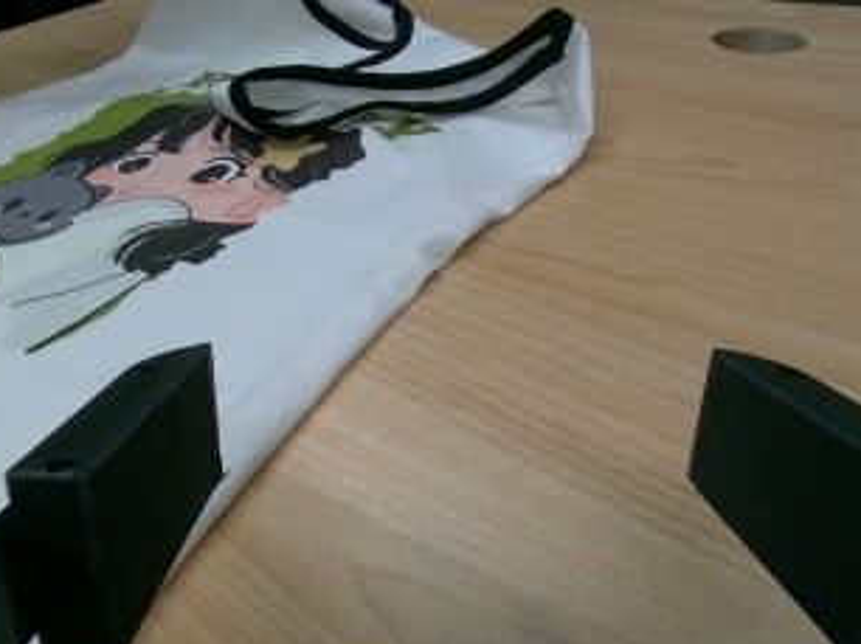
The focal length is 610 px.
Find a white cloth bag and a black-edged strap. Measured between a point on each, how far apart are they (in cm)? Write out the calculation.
White cloth bag: pixel (249, 234), depth ~ 23.4 cm
Black-edged strap: pixel (288, 102), depth ~ 30.0 cm
Gap across the image ~ 7.6 cm
Depth gap = 30.0 - 23.4 = 6.6 cm
Distance = sqrt(gap across the image**2 + depth gap**2) = sqrt(7.6**2 + 6.6**2) = 10.1 cm
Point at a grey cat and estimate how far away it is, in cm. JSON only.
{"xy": [21, 209], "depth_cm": 26.6}
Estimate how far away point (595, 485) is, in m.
0.143
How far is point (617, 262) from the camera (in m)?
0.206
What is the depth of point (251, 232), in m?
0.235
